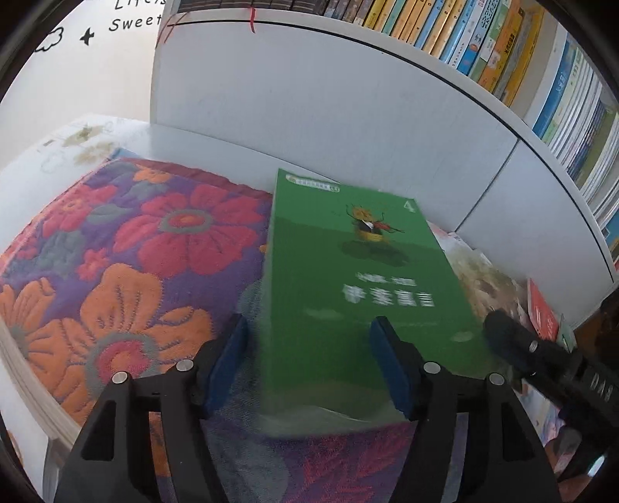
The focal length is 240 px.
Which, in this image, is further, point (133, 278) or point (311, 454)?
point (133, 278)

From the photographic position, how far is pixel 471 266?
0.217 meters

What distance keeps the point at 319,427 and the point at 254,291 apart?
0.270 ft

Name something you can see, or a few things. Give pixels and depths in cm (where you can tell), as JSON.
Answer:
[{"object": "bookshelf", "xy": [503, 58]}, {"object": "green book", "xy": [360, 294], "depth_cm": 14.4}, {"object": "floral cloth", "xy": [116, 271], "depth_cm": 10.9}]

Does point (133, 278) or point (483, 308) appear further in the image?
point (483, 308)

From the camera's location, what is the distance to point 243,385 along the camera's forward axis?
3.86 inches

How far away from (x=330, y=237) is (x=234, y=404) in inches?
5.04

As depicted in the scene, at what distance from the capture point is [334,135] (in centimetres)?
24.7

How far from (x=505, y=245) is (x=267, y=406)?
363 mm

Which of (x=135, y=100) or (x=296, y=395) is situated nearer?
(x=296, y=395)

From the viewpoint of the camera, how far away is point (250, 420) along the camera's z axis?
0.088 m

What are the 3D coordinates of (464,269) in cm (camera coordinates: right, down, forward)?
(16.2, 1.3, 20.7)

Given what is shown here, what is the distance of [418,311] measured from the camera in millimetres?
144

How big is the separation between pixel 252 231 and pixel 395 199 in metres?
0.169

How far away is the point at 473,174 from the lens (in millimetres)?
222

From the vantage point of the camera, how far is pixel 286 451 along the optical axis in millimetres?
82

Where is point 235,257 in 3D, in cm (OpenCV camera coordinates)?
(-4.5, 0.0, 14.6)

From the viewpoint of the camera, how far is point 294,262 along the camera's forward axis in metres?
0.150
